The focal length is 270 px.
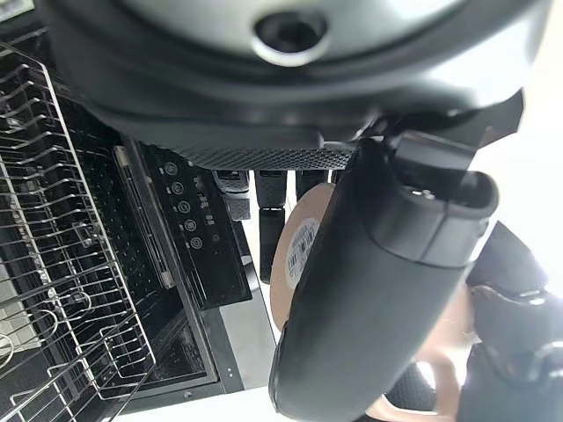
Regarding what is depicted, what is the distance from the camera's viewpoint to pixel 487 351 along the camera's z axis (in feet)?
0.475

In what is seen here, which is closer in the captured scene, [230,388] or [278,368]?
[278,368]

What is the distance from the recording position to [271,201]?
0.151 meters

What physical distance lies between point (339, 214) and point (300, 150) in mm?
22

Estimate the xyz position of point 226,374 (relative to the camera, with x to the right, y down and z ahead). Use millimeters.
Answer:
(-106, 239, 420)

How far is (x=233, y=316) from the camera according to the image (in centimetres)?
40.3

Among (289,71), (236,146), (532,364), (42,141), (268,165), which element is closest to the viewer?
(289,71)

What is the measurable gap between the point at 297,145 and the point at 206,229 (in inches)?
13.58

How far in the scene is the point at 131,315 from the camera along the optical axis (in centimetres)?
40.7

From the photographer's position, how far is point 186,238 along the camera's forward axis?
1.269ft

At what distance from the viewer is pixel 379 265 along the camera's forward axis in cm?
6.1

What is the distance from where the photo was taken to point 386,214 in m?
0.056

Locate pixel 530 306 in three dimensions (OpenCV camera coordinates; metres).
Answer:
(0.120, 0.043, 0.135)

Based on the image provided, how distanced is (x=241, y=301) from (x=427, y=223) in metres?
0.380

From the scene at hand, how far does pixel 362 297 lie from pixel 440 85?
0.154ft

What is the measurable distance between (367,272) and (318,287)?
0.053 feet

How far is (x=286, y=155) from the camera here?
0.080 metres

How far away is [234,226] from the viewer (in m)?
0.379

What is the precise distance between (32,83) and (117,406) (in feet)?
1.594

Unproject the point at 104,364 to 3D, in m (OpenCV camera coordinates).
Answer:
(-0.294, 0.221, 0.415)

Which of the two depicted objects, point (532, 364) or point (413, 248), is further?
point (532, 364)

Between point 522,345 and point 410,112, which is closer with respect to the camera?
point 410,112

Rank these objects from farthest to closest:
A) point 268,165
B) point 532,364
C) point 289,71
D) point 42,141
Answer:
point 42,141 → point 532,364 → point 268,165 → point 289,71
